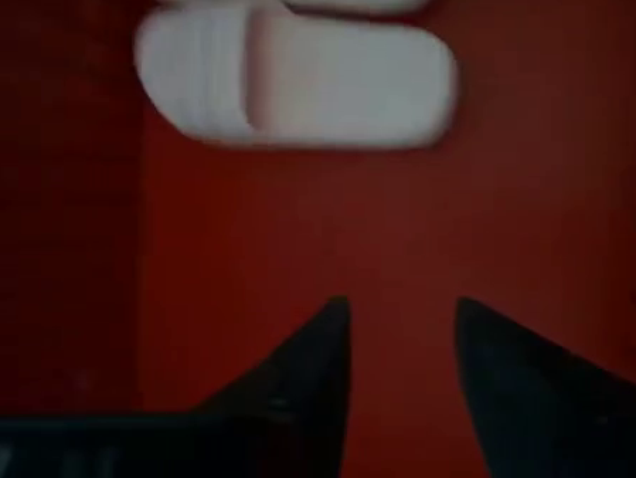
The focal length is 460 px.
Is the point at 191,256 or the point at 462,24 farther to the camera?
the point at 191,256

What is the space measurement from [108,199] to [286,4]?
0.194 metres

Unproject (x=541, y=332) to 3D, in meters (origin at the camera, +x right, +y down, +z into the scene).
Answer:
(0.141, 0.059, 0.275)

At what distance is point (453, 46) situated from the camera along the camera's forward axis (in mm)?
290

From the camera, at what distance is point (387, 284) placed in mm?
311

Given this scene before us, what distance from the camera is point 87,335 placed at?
360 millimetres

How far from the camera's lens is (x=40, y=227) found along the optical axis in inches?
12.73

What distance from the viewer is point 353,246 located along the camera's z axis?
1.050ft

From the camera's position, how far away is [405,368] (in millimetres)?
309

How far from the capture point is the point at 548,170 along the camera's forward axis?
270 millimetres

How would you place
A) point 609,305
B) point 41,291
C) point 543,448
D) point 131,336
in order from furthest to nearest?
point 131,336 → point 41,291 → point 609,305 → point 543,448

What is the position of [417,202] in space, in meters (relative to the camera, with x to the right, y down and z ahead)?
(0.067, -0.025, 0.302)

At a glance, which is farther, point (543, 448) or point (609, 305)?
point (609, 305)

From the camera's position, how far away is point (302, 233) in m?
0.335

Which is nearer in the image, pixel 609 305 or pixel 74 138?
pixel 609 305

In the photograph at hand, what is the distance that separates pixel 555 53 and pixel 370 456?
29.3 centimetres

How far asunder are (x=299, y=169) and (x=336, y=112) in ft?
0.200

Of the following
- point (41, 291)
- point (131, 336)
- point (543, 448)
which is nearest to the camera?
point (543, 448)

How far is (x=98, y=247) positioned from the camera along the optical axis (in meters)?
0.360

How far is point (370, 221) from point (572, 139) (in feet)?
0.450

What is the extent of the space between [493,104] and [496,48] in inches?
1.36

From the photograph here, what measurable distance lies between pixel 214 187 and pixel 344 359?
11.44 inches

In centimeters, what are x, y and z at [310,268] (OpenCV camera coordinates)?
(-0.4, 2.2, 33.3)
